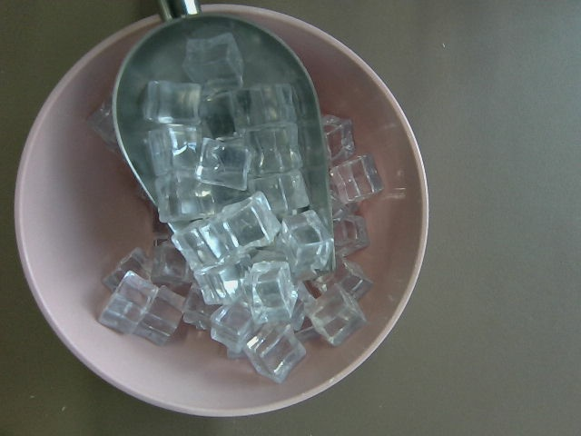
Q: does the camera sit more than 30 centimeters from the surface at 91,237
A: no
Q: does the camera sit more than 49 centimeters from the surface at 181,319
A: no
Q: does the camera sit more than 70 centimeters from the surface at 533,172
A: no
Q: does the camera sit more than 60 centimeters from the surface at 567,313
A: no
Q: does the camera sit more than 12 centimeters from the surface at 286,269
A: yes
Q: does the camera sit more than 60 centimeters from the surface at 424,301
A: no
